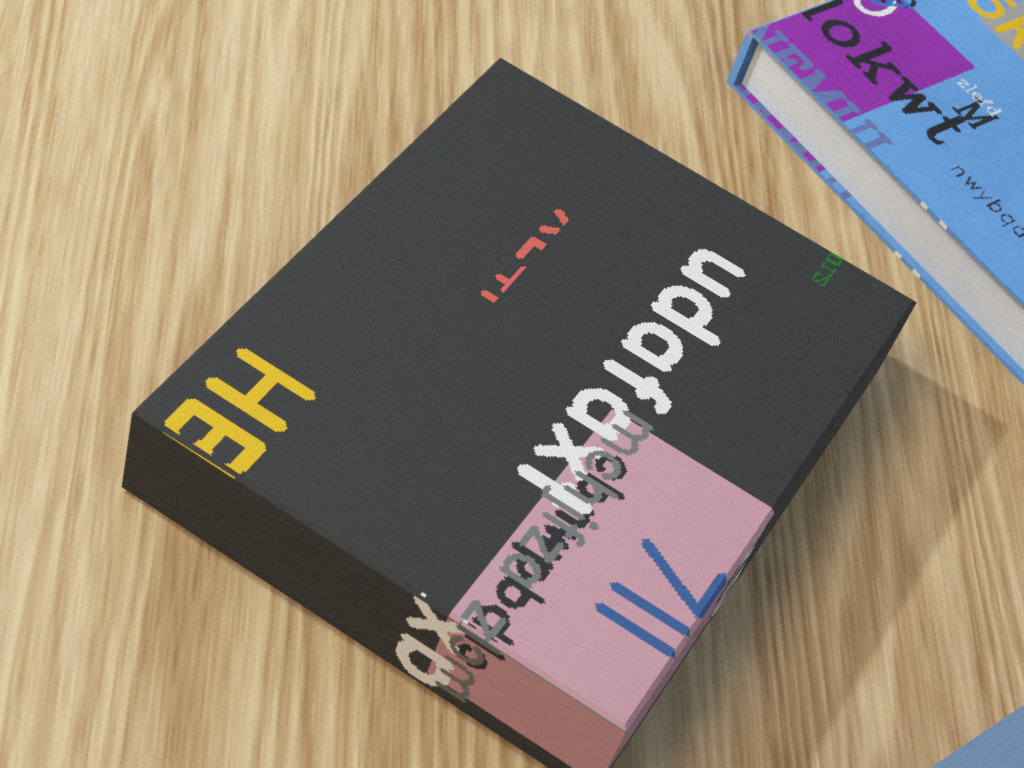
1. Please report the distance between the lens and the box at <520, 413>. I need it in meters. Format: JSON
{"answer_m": 0.348}
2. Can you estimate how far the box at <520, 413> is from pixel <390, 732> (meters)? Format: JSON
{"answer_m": 0.057}
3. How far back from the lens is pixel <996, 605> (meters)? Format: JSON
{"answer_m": 0.374}
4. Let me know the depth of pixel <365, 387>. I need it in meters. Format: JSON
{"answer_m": 0.344}
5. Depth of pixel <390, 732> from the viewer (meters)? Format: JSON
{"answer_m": 0.330}
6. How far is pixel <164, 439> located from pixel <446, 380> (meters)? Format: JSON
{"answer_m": 0.048}
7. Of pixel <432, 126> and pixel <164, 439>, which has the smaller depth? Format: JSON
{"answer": "pixel <164, 439>"}
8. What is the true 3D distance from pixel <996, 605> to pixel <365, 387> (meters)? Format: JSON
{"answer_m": 0.121}
